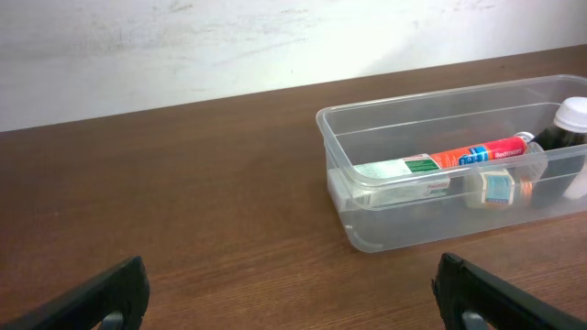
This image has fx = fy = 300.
**How far is the white cap at (x=571, y=113) laterally from where the fingertips are?**
Right: 24.6 cm.

**How far sideways must you move the gripper to be aligned with the container at (x=398, y=127)?**
Right: 12.0 cm.

**Would the hand remain short of the container at (x=398, y=127) following a 40 cm forward move along its axis? Return a boolean.**
False

**What advance is still needed to bring the fingertips level with the white cap at (x=571, y=113)?**
18.5 cm.

